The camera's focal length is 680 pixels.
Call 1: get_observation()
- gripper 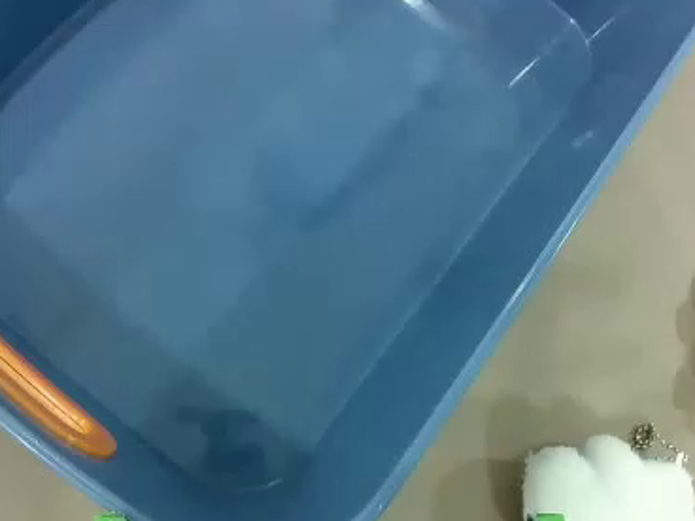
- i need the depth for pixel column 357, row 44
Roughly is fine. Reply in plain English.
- Seen from the camera, pixel column 357, row 44 lies at a depth of 0.27 m.
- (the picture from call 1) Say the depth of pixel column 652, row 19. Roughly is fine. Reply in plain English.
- Pixel column 652, row 19 has a depth from the camera of 0.25 m.
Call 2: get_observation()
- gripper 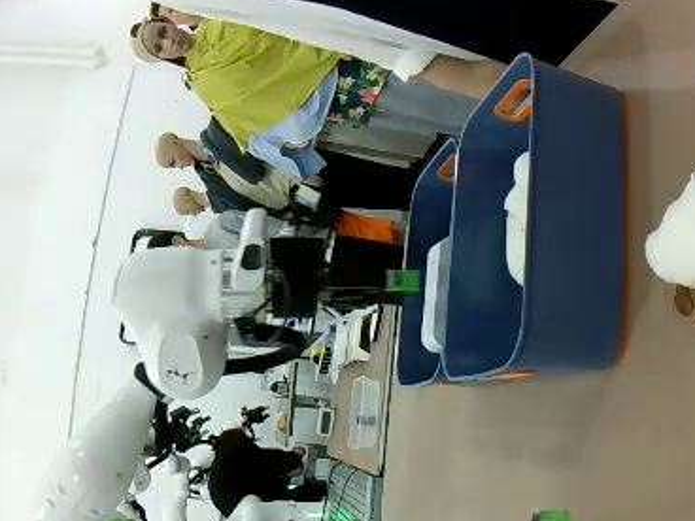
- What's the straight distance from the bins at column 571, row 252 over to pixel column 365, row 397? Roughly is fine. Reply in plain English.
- Going straight from the bins at column 571, row 252 to pixel column 365, row 397 covers 1.92 m.
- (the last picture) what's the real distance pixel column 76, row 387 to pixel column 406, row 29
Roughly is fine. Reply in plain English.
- The segment joining pixel column 76, row 387 and pixel column 406, row 29 has a length of 4.26 m.
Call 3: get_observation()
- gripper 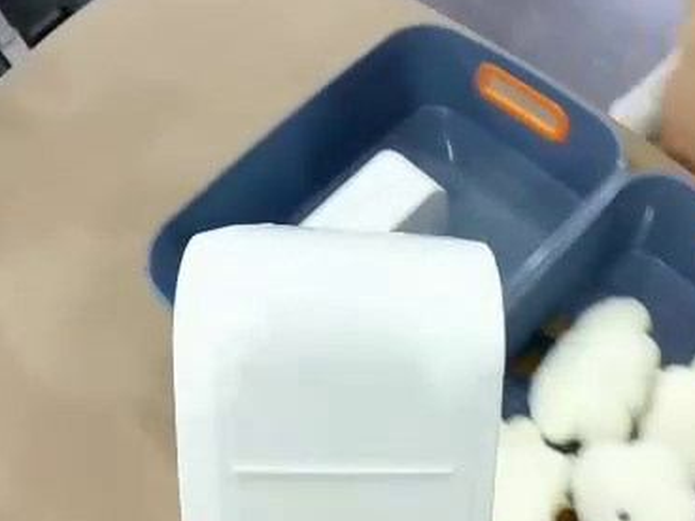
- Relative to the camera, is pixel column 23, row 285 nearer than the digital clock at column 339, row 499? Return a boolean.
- false
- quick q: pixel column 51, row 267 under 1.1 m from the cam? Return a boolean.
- true
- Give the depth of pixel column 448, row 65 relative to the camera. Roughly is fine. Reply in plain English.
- The camera is separated from pixel column 448, row 65 by 0.49 m.
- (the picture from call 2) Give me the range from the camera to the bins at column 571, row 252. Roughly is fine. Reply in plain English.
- The photo places the bins at column 571, row 252 at a depth of 0.52 m.
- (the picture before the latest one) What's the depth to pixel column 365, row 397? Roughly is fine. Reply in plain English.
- The photo places pixel column 365, row 397 at a depth of 2.38 m.
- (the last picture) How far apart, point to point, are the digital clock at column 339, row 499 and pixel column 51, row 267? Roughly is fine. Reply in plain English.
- The digital clock at column 339, row 499 and pixel column 51, row 267 are 0.56 m apart.
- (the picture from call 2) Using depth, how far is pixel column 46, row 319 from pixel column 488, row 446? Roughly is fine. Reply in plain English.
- Pixel column 46, row 319 and pixel column 488, row 446 are 4.27 m apart.
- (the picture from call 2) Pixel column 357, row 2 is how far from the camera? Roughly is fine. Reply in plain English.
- As far as I can tell, pixel column 357, row 2 is 0.74 m from the camera.
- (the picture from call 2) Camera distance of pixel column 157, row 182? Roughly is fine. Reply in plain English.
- From the lens, pixel column 157, row 182 is about 4.95 m away.
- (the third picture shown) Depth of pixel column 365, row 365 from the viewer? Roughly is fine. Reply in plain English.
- Pixel column 365, row 365 lies at roughly 0.09 m from the camera.
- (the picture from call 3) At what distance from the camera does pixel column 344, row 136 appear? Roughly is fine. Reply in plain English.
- The depth of pixel column 344, row 136 is 0.50 m.
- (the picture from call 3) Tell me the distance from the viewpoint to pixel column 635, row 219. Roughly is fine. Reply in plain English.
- The distance from the camera to pixel column 635, row 219 is 0.42 m.
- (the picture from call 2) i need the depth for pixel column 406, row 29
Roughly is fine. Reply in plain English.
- As far as I can tell, pixel column 406, row 29 is 0.76 m from the camera.
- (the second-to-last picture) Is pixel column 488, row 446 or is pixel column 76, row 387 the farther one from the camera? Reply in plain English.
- Between pixel column 488, row 446 and pixel column 76, row 387, the one lying at greater depth is pixel column 76, row 387.
